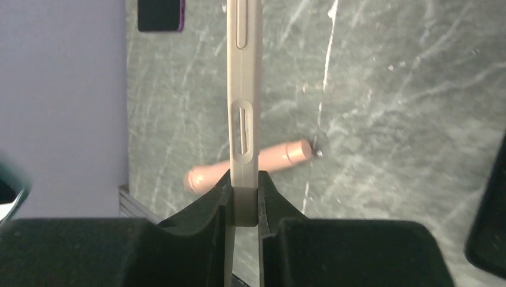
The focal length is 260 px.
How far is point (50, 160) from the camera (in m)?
0.571
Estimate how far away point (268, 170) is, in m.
0.345
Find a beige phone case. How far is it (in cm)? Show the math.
Pixel: (244, 27)
Endpoints: (228, 113), (259, 113)
Apparent size = 259 - 228 = 31 px
Actual size ~ 1.2 cm
Depth = focal length * actual size / apparent size = 260 * 1.2 / 31 = 10.1 cm
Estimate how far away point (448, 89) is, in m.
0.230
